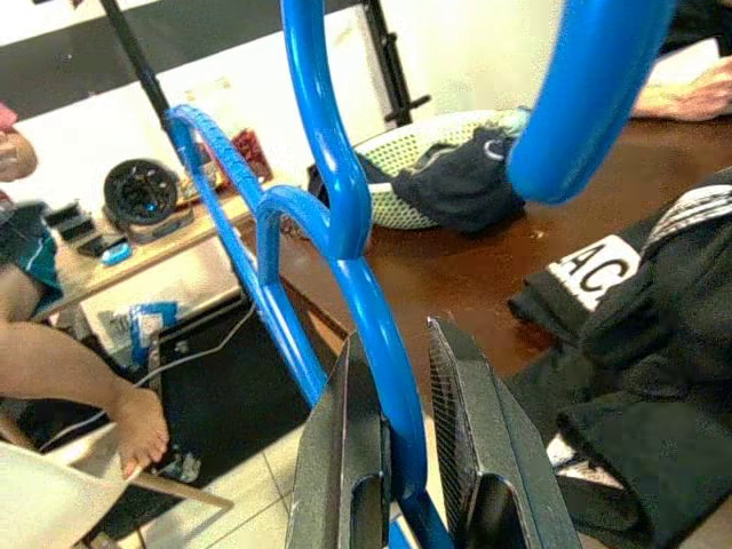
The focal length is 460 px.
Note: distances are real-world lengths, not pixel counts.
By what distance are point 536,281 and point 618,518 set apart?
16.9 cm

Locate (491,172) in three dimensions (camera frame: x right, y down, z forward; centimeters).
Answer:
(13.4, -10.3, 48.9)

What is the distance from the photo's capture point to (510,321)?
1.275ft

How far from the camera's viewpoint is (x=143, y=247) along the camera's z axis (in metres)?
1.081

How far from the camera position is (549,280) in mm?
339

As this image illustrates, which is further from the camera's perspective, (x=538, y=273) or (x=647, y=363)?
(x=538, y=273)

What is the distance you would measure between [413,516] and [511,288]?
0.372 meters

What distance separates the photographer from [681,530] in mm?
204

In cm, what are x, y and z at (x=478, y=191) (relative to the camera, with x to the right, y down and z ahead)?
(12.2, -8.4, 49.6)

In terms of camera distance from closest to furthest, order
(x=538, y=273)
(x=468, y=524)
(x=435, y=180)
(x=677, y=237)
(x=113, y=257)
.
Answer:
1. (x=468, y=524)
2. (x=677, y=237)
3. (x=538, y=273)
4. (x=435, y=180)
5. (x=113, y=257)

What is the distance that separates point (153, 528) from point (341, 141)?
147.0cm

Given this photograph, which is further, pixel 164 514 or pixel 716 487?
pixel 164 514

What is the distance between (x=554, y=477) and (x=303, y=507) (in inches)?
1.42

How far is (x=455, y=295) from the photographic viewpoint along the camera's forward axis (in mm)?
450

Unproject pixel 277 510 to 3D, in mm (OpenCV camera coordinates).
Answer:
(-216, 596, 1143)

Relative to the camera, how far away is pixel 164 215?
1091 millimetres

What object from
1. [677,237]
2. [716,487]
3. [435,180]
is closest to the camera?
[716,487]

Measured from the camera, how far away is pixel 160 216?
109.1 centimetres

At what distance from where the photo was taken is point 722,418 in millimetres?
225

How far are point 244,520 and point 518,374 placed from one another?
1.074 metres

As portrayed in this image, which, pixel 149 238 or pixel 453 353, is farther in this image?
pixel 149 238

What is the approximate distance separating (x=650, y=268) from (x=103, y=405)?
894mm

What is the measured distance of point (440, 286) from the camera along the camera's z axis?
472 millimetres
